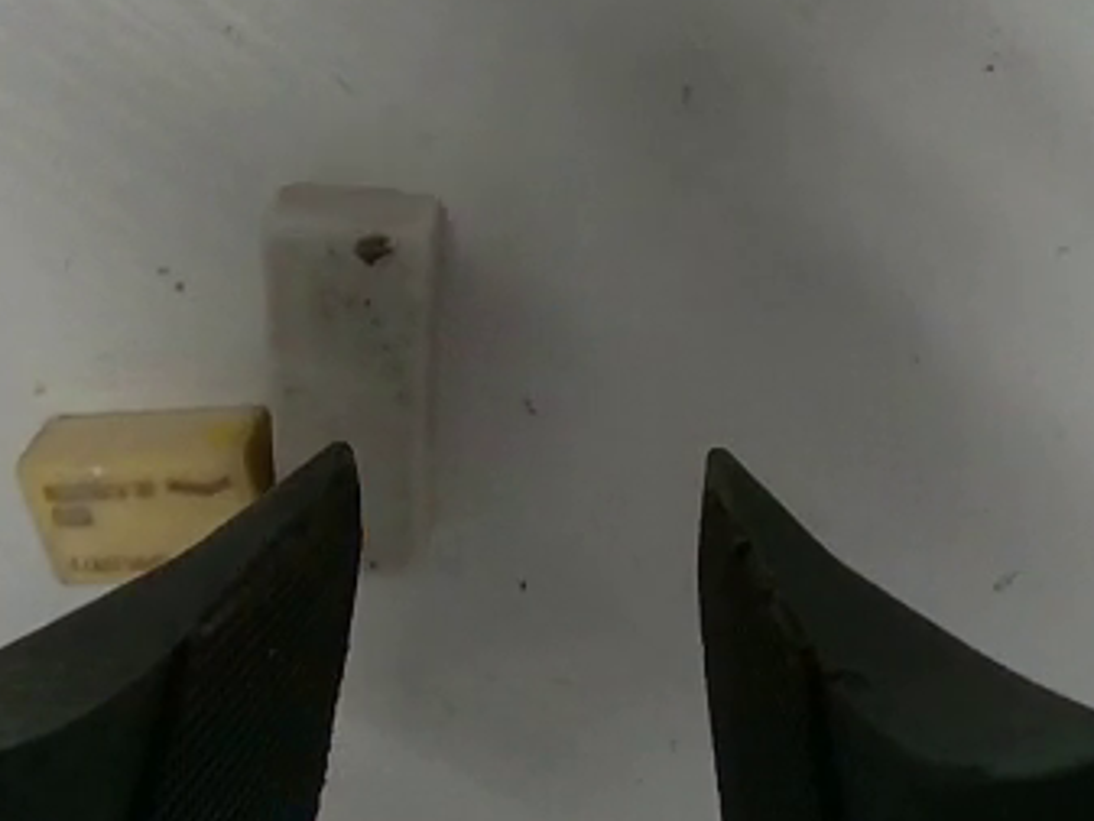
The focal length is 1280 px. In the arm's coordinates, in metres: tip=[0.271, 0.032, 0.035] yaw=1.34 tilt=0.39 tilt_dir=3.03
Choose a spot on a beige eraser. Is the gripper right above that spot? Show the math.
Beige eraser: at (118, 488)
Where the gripper would land: (542, 361)
Error right in the picture ~ -0.057 m
Error up in the picture ~ -0.016 m
Picture right, in the arm's axes = (cos(yaw), sin(yaw)) = (cos(1.34), sin(1.34)) = (0.229, 0.973)
Picture up, in the arm's axes = (-sin(yaw), cos(yaw)) = (-0.973, 0.229)
Move = error right * picture right + error up * picture up = -0.057 * (0.229, 0.973) + (-0.016) * (-0.973, 0.229) = (0.003, -0.059) m
New position = tip + move = (0.271, 0.032) + (0.003, -0.059) = (0.274, -0.027) m
Distance to move = sqrt(0.003**2 + (-0.059)**2) = 0.059 m
Lined up (within 0.02 m)? 0.059 >= 0.02, so no
